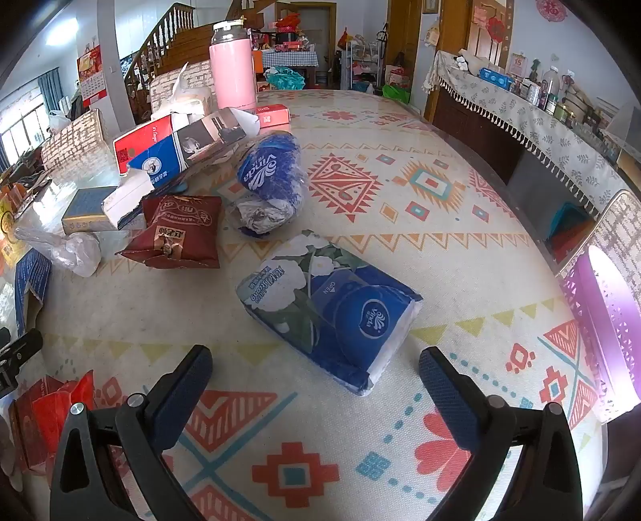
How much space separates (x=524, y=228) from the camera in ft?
0.598

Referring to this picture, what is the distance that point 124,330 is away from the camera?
0.393 ft

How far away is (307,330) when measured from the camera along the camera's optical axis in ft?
0.317

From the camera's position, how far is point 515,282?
14.3 cm

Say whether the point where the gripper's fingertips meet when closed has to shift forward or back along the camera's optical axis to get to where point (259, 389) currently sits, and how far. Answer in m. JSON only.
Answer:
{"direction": "back", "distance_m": 0.023}

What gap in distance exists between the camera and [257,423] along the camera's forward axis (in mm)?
96

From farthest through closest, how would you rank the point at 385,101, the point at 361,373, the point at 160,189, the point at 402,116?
the point at 385,101 → the point at 402,116 → the point at 160,189 → the point at 361,373

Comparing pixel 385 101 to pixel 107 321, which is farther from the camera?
pixel 385 101

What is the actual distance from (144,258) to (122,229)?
0.337 feet

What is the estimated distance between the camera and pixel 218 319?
0.128 meters

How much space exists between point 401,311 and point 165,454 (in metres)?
0.137

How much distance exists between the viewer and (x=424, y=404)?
100mm

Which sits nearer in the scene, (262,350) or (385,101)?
(262,350)

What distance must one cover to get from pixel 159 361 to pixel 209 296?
0.050m

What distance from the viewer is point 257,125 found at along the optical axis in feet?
0.601

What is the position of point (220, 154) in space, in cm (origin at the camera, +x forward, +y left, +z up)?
(17.2, 7.8, 10.0)

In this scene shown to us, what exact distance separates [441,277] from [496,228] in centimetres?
10.0

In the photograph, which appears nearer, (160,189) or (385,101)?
(160,189)

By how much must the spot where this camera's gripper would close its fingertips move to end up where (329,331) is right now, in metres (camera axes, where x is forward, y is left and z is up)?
(-0.034, -0.004, 0.015)

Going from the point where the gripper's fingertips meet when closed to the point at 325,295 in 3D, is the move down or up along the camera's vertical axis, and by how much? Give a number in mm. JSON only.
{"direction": "up", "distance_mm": 29}

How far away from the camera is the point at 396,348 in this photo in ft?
0.324

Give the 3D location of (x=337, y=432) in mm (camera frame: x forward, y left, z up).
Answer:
(95, -10, -70)

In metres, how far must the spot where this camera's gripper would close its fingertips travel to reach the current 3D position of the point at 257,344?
0.033

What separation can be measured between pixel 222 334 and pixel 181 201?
9.4 cm

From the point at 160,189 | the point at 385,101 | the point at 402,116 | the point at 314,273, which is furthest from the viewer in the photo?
the point at 385,101

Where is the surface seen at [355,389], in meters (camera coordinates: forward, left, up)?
(0.089, -0.015, -0.044)

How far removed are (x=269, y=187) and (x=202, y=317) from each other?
0.291 feet
